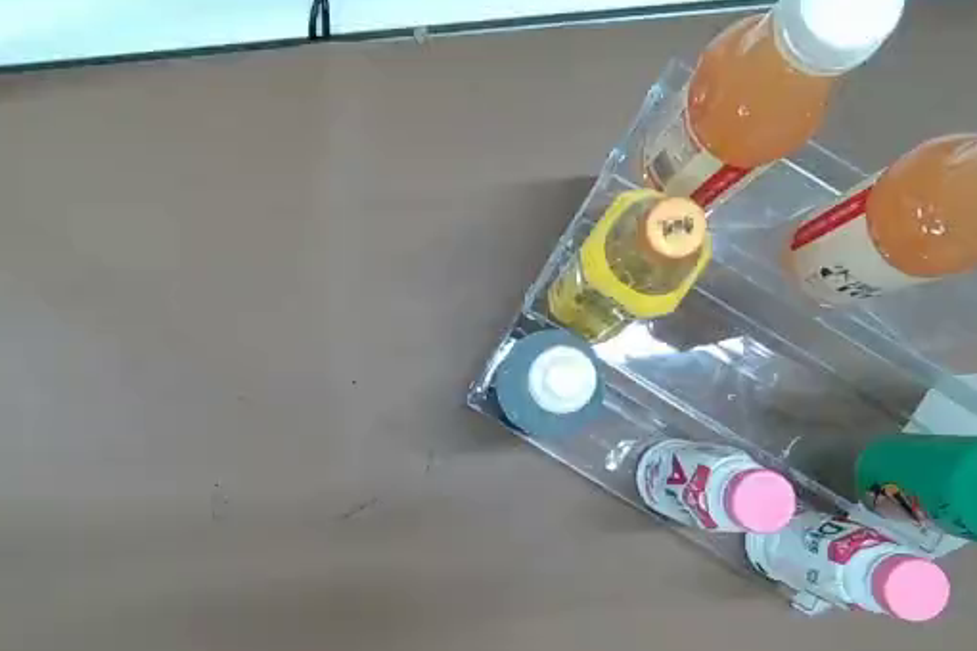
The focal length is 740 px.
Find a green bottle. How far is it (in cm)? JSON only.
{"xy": [960, 483], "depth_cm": 43.6}
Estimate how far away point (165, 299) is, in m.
0.664
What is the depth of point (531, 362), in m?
0.441
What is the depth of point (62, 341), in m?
0.668
